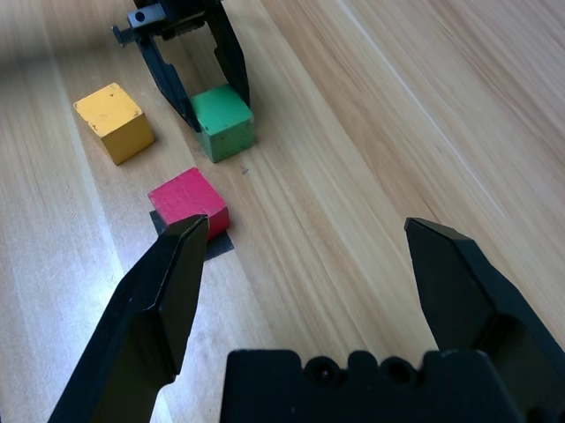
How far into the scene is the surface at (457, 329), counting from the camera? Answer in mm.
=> 92 mm
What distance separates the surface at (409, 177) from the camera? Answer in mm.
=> 314 mm
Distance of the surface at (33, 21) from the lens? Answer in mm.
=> 358 mm
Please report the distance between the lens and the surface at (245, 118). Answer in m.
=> 0.28 m
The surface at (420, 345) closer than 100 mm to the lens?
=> no
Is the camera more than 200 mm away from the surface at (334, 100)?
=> yes
